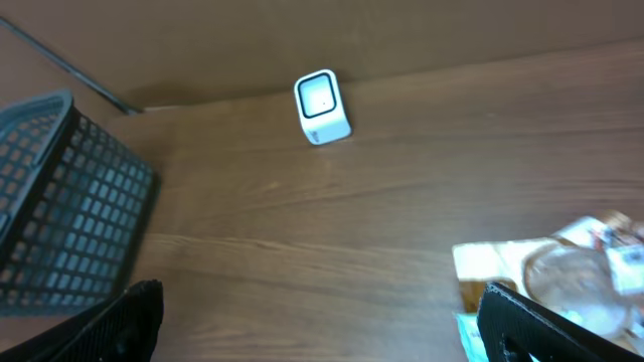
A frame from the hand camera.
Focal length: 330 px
> Which one is less deep in the scene, pixel 52,42 or pixel 308,84? Tell me briefly.
Looks like pixel 308,84.
> Give me the direct distance from pixel 52,42 to pixel 275,182. Tell me briefly.
Close to 27.3 inches.
> Pixel 586,228 or pixel 475,53, farther from camera? Answer in a sentence.
That's pixel 475,53.
> Work out how far pixel 595,122 is from the camera's viewpoint. Tell me briefly.
About 20.0 inches.
